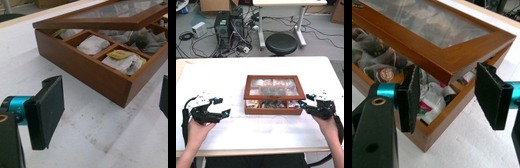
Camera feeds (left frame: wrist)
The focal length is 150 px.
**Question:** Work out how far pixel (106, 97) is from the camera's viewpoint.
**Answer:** Its depth is about 22.3 centimeters.

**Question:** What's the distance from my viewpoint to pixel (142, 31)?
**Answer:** Close to 26.4 centimeters.

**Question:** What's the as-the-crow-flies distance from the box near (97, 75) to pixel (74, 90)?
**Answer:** Around 4.7 centimeters.

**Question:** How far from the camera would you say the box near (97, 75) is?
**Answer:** I'd say 21.0 centimeters.

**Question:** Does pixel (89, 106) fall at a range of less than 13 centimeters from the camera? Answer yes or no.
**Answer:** no

